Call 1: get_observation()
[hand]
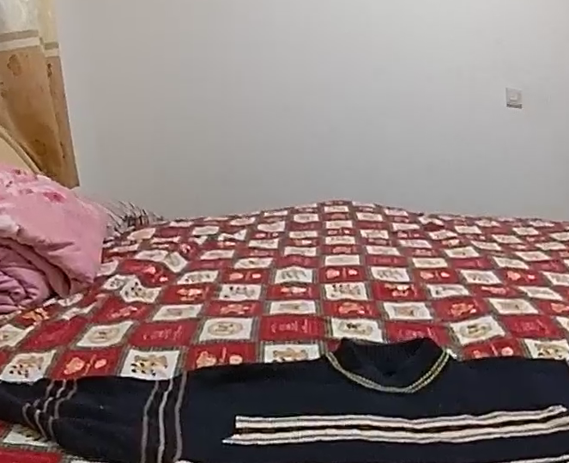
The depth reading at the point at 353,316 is 83 centimeters.
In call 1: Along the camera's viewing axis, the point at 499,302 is 87 centimeters out.
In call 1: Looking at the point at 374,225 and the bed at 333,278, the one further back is the point at 374,225.
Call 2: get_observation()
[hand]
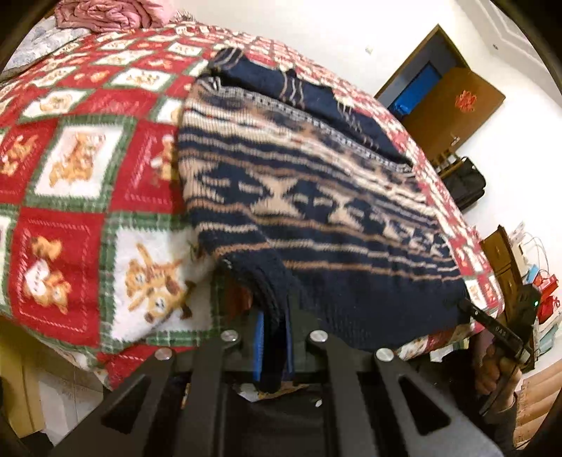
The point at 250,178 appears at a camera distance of 16 centimeters.
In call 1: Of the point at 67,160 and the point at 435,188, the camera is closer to the point at 67,160.
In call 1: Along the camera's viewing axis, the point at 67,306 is 92 centimeters out.
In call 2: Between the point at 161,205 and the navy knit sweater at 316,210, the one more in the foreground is the point at 161,205.
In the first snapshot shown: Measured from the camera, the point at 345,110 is 235 centimeters away.
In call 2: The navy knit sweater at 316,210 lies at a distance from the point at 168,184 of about 12 centimeters.
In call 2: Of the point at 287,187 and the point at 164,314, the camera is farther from the point at 287,187.
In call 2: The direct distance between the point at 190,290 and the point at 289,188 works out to 11 centimeters.
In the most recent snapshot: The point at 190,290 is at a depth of 13 centimeters.
